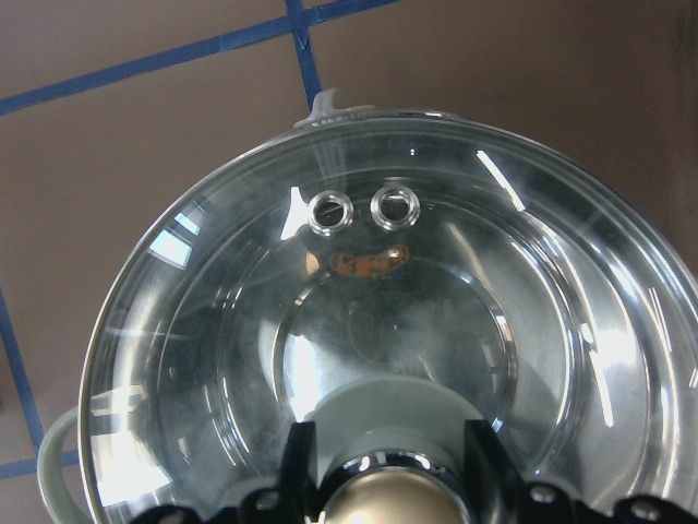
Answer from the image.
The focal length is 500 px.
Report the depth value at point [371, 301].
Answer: about 23.0 cm
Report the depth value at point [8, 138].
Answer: about 32.8 cm
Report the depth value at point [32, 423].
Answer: about 34.4 cm
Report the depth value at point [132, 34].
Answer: about 31.7 cm
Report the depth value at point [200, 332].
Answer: about 21.9 cm
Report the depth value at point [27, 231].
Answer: about 33.3 cm
